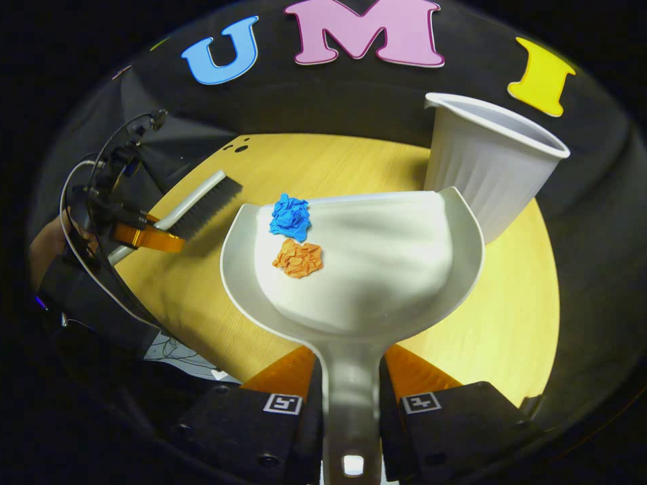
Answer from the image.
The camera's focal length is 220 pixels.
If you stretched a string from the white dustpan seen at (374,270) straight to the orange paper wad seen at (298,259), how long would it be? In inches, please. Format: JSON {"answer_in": 2.5}
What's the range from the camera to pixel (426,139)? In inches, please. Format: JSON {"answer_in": 12.3}
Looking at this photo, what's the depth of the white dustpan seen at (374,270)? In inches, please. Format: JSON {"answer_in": 6.5}
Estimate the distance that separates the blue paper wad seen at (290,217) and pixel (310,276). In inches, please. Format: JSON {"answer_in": 2.6}
